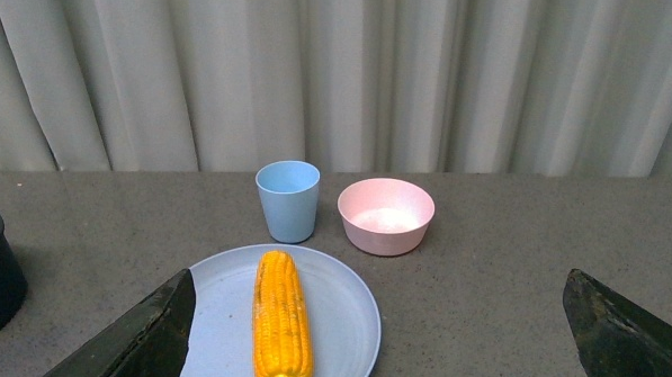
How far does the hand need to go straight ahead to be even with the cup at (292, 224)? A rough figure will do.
37 cm
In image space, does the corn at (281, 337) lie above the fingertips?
no
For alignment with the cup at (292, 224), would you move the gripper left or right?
left
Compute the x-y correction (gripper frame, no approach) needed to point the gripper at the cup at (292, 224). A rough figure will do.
left: 6 cm, then down: 25 cm
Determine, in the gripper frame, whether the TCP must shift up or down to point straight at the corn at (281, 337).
down
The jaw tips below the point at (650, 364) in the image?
no
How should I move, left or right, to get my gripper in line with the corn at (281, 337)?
left
